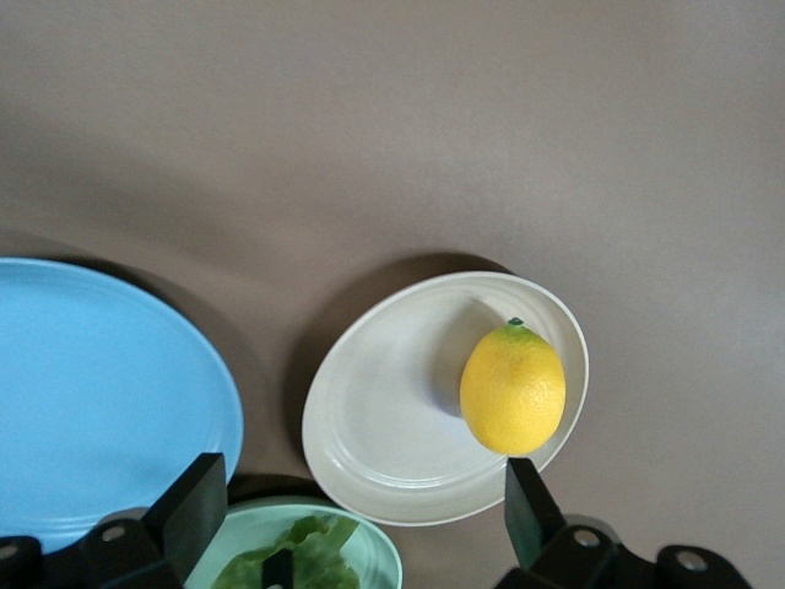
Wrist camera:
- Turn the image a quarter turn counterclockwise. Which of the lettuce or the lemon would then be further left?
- the lemon
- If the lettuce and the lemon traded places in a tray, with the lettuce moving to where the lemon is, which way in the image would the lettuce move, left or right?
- right
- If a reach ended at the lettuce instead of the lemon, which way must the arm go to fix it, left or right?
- right
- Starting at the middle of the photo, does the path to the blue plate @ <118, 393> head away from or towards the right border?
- away from
